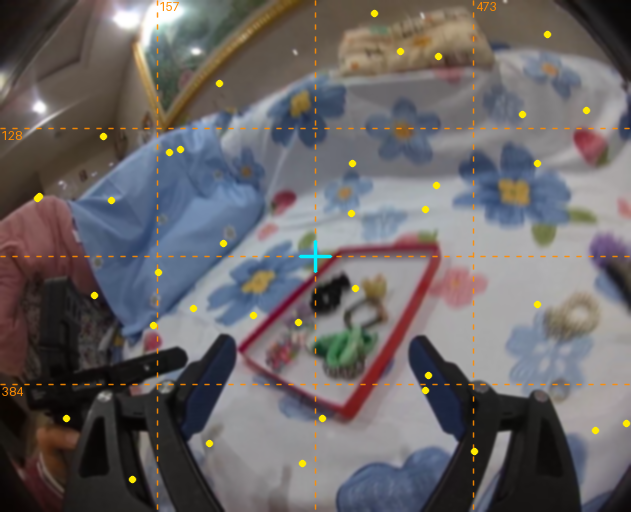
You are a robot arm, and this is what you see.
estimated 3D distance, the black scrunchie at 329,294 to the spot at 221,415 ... 244 mm
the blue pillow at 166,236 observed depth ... 684 mm
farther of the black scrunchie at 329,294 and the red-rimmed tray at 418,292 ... the black scrunchie
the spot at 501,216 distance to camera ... 344 mm
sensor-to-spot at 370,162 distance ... 564 mm
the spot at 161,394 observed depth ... 62 mm
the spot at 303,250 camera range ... 567 mm
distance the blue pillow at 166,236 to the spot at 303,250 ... 490 mm
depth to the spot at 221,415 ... 213 mm
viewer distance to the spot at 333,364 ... 255 mm
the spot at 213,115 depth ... 895 mm
